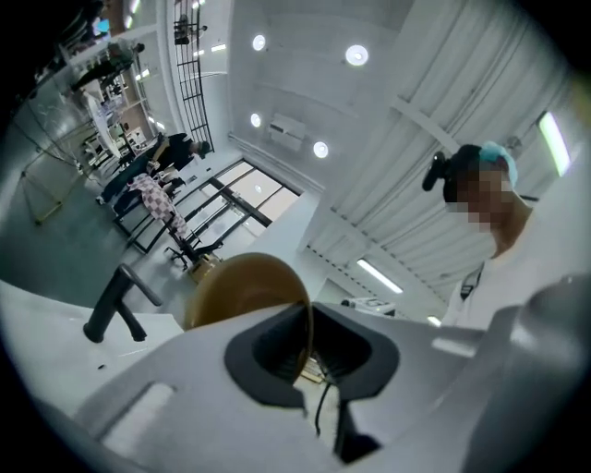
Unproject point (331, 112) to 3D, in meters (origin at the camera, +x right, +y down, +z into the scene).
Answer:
(0.855, -3.710, 3.423)

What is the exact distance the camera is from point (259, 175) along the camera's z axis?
5809 mm

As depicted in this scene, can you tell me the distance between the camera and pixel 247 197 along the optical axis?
16.907ft

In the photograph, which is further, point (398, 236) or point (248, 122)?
point (248, 122)

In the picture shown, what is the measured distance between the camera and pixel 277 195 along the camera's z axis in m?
5.50

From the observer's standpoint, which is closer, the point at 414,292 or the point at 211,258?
the point at 414,292

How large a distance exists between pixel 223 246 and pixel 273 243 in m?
1.65

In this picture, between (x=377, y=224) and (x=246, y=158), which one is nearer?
(x=377, y=224)

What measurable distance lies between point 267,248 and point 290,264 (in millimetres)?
831

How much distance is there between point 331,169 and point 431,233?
4060mm

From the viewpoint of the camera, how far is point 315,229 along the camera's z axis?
299.9 centimetres

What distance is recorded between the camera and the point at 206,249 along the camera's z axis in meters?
2.82

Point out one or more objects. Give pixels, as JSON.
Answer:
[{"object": "bowl", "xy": [243, 287]}]

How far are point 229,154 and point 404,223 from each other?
7.20 meters

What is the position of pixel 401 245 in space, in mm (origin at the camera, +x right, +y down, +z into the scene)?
(1793, 215, 2241)

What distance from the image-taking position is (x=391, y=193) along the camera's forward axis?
1.75m

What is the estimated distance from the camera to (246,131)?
5.56 metres

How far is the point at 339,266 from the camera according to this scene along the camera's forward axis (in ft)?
13.47
